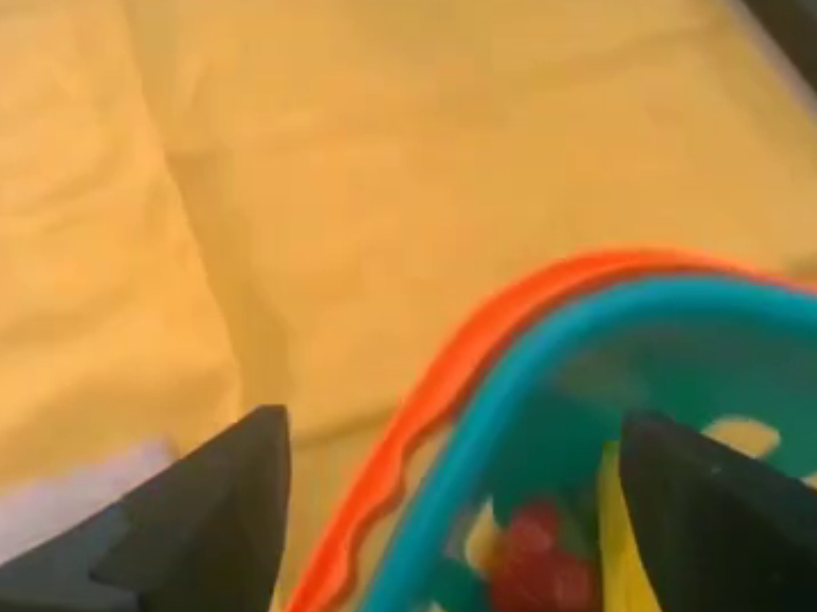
Image-frame vertical shift to point the gripper at the red strawberry at (528, 599) ... down
the red strawberry at (528, 599) L-R distance from jaws (inches) ... 1 right
range to the beige cloth at (106, 183) from gripper tips (inches) ... 8
